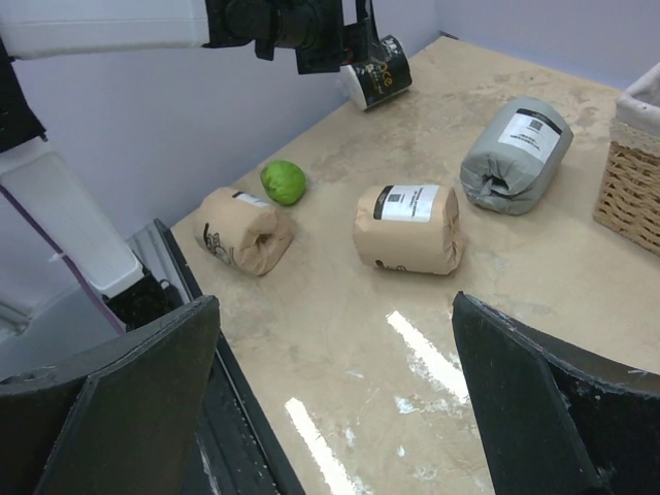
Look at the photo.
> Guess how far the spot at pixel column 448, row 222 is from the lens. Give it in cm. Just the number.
46.1
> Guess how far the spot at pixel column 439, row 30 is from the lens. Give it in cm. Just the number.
89.5
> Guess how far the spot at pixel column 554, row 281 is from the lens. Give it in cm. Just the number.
47.6
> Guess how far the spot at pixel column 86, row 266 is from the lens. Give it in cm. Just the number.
45.2
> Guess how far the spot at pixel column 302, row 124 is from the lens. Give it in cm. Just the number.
84.8
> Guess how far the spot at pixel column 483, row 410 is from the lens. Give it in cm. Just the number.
11.8
